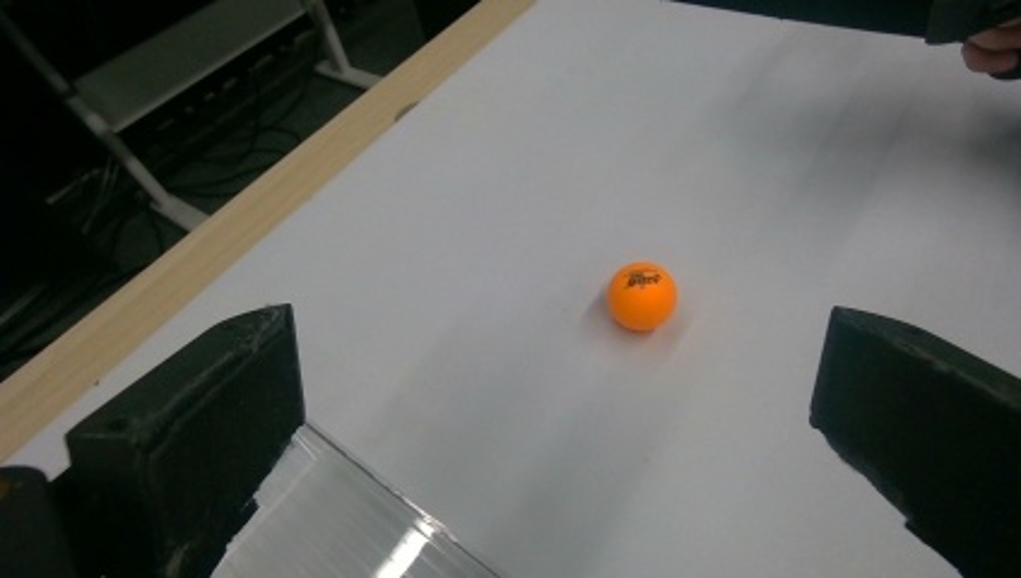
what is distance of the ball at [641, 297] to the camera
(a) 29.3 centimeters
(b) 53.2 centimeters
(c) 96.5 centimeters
(a)
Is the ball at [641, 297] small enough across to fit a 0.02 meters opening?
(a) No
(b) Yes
(a)
